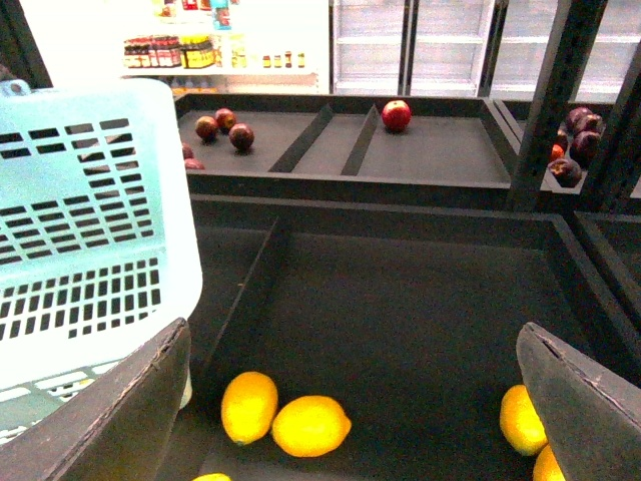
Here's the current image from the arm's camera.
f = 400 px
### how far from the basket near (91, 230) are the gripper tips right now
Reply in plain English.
Roughly 41.9cm.

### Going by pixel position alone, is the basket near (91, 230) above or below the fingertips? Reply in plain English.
In the photo, the basket near (91, 230) is above the fingertips.

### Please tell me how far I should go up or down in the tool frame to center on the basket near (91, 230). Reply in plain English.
Shift 13.2cm down.

